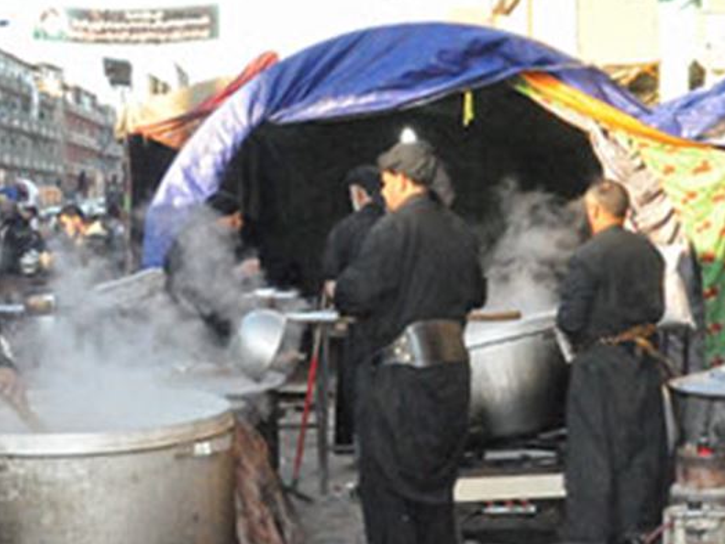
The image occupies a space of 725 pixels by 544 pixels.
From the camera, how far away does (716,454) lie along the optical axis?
17.7 feet

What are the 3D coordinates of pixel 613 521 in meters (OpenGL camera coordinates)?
(1.25, -1.25, -6.24)

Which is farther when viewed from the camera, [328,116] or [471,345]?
[328,116]

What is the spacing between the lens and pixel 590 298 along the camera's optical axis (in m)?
6.17

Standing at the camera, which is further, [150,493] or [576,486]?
[576,486]

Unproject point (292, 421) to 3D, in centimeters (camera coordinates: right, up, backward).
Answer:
(-59, -128, -1095)

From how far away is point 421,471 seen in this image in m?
5.17

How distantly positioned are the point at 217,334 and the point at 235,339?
1.86 metres

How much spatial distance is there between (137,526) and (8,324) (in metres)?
4.06

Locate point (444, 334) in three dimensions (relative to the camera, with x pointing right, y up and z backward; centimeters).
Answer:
(34, -26, -523)

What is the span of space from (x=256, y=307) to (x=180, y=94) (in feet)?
16.8

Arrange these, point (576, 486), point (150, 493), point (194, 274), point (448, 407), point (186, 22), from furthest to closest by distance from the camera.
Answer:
point (186, 22) → point (194, 274) → point (576, 486) → point (448, 407) → point (150, 493)

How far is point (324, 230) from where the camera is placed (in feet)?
41.8

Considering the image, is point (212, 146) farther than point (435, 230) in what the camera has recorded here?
Yes

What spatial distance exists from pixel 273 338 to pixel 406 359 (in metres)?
1.83

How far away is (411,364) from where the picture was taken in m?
5.17

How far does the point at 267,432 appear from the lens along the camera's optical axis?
282 inches

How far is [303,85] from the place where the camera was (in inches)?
396

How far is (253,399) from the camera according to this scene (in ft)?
20.9

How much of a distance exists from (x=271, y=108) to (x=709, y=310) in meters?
3.77

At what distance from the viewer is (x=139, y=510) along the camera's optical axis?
377cm

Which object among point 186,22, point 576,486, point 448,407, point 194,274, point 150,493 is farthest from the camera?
point 186,22

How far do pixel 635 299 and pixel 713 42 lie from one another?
11217 mm
